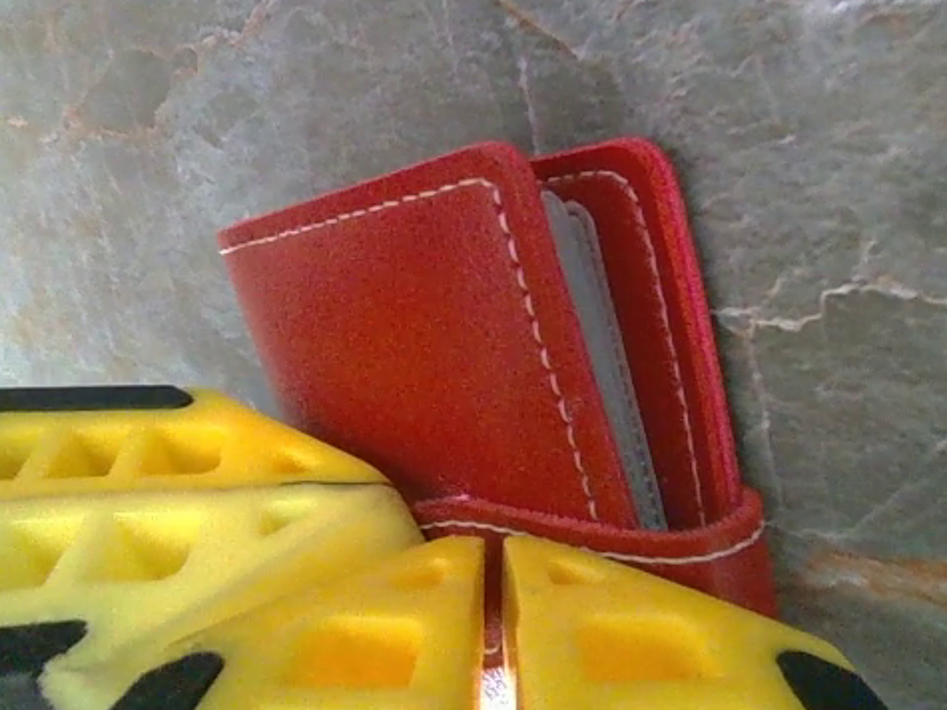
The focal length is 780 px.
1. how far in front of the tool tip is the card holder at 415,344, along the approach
0.5 in
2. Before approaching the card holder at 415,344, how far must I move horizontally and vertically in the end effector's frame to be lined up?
Left by 0.4 in / up by 0.9 in
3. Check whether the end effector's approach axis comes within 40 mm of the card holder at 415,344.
Yep
